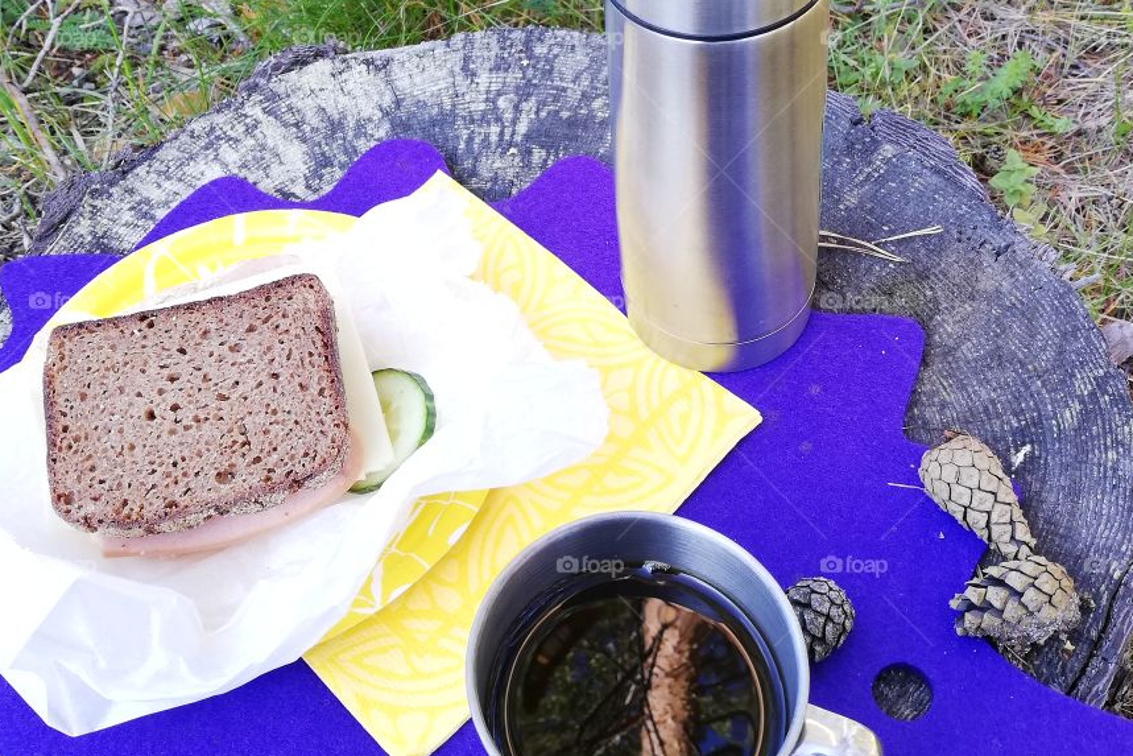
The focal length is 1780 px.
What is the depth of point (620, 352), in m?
0.624
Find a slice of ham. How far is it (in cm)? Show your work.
Position in the image: (240, 521)
Endpoints: (110, 556), (363, 471)
Size in pixels = √((363 − 110)² + (556 − 471)²) = 267 px
Actual size ≈ 8.5 cm
Distance from the camera = focal length × actual size ÷ size in pixels = 1780 × 8.5 ÷ 267 = 56.7 cm
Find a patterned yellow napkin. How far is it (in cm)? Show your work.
Position in the image: (613, 478)
Endpoints: (366, 726), (629, 326)
Size in pixels = √((629 − 366)² + (726 − 326)²) = 479 px
Actual size ≈ 15.7 cm
Distance from the camera = focal length × actual size ÷ size in pixels = 1780 × 15.7 ÷ 479 = 58.3 cm
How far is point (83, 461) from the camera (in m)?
0.578
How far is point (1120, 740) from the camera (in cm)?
52.9
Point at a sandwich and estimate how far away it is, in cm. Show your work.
Position in the image: (206, 417)
Endpoints: (46, 458), (367, 376)
Size in pixels = √((367 − 46)² + (458 − 376)²) = 331 px
Actual size ≈ 10.9 cm
Distance from the camera = focal length × actual size ÷ size in pixels = 1780 × 10.9 ÷ 331 = 58.6 cm
